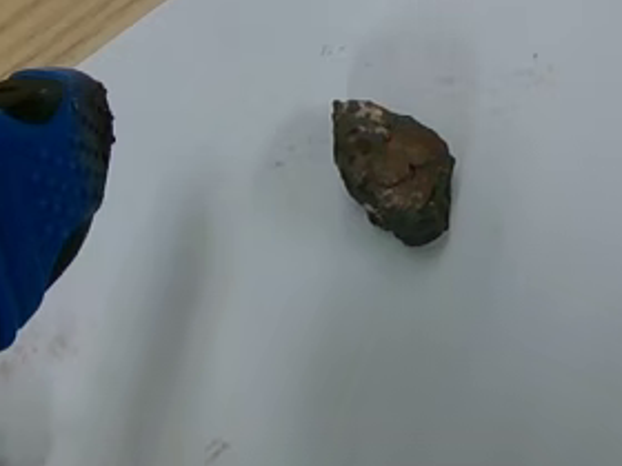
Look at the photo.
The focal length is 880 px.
Which of the two, the white paper at pixel (560, 456) or the brown mineral at pixel (394, 171), is further from the camera? -> the white paper
